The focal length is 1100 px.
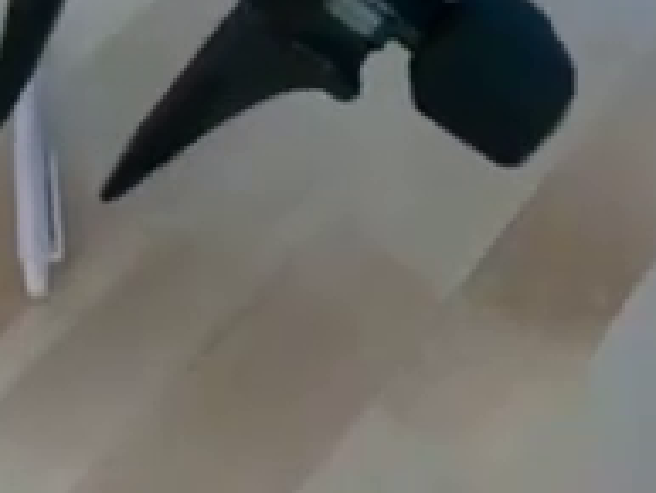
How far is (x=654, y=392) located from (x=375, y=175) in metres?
0.118

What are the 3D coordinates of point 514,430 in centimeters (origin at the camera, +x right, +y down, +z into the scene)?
(5.8, 5.8, 35.6)

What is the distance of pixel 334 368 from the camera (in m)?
0.343

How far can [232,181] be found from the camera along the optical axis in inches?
14.21

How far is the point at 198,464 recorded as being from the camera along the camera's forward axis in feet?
1.020

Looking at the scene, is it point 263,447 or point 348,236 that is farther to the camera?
point 348,236

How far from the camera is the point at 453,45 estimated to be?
0.873 ft

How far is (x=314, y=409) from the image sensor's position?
333 millimetres

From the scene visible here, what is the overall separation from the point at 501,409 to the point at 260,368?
80mm

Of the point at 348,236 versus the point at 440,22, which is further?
the point at 348,236

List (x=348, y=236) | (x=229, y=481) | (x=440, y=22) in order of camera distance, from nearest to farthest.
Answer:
1. (x=440, y=22)
2. (x=229, y=481)
3. (x=348, y=236)

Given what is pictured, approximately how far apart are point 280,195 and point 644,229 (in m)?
0.136

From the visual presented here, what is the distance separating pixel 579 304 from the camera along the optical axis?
0.389 metres

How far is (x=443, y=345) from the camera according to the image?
36.1 cm

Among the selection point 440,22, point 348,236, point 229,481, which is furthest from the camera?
point 348,236

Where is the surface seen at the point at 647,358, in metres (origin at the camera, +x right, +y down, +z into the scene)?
(0.105, 0.039, 0.389)

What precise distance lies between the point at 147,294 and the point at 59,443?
5.6 cm

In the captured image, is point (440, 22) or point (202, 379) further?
point (202, 379)

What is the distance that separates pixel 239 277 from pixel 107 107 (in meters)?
0.071

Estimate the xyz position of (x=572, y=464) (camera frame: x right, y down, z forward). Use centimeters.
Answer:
(7.6, 6.9, 35.8)

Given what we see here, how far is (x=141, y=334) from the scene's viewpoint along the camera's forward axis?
1.060 ft

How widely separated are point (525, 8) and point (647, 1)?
0.712ft

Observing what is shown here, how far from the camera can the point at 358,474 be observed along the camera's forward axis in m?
0.328
